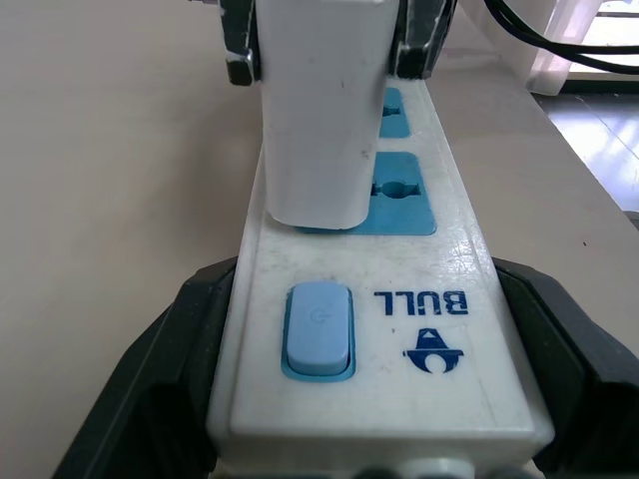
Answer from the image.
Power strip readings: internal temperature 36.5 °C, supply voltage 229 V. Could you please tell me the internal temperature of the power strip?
36.5 °C
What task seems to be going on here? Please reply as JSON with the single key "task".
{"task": "plugging a white charger into a power strip or unplugging it"}
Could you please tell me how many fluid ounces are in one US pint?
16 US fluid ounces
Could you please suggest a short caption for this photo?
Gripper at a power strip
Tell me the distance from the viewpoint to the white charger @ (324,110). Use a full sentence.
Looking through the camera, the white charger @ (324,110) is about 7.3cm away.
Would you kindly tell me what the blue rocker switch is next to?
The blue switch is next to the printed brand name and logo on the white power strip.
